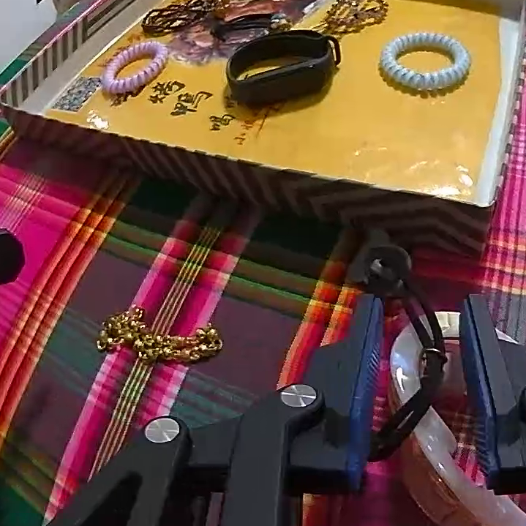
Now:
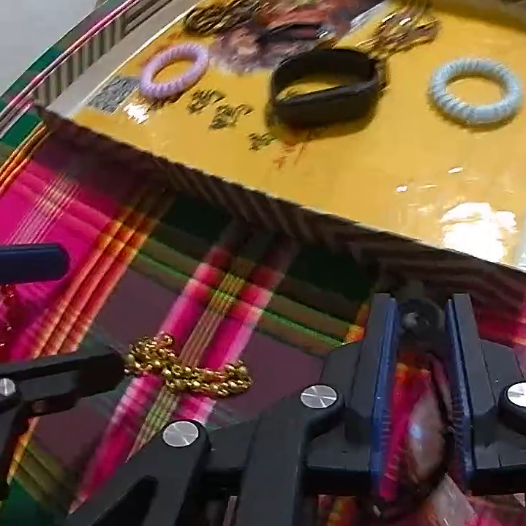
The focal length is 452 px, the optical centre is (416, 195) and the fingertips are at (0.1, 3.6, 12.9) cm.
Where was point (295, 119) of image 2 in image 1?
[253, 99]
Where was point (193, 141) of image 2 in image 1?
[156, 126]
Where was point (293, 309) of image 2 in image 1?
[260, 272]
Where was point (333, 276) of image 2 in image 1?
[299, 238]
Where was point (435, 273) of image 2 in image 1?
[395, 219]
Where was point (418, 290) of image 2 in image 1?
[381, 239]
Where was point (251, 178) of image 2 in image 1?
[213, 149]
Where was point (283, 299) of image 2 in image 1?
[250, 263]
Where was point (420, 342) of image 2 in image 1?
[388, 291]
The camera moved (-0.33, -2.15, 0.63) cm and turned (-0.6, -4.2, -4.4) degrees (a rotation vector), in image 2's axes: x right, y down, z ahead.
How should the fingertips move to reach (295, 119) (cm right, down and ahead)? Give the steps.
Match in image 1: (253, 99)
Lens distortion: too large to triangulate
Depth by eye ≈ 22.8 cm
Right of the camera ≈ -6.3 cm
Down from the camera ≈ -4.0 cm
From the fingertips = (right, down, depth) - fingertips = (-6.3, -4.0, 22.8) - (0.1, 3.6, 12.9) = (-6.4, -7.6, 9.9) cm
If I closed now, would that point be between the fingertips? no
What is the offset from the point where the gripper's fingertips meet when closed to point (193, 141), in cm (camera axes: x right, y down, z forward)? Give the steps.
Match in image 1: (156, 126)
Lens distortion: too large to triangulate
Depth by eye ≈ 22.8 cm
Right of the camera ≈ -12.4 cm
Down from the camera ≈ -3.0 cm
From the fingertips = (right, down, depth) - fingertips = (-12.4, -3.0, 22.8) - (0.1, 3.6, 12.9) = (-12.5, -6.6, 9.9) cm
If I closed now, would that point be between the fingertips? no
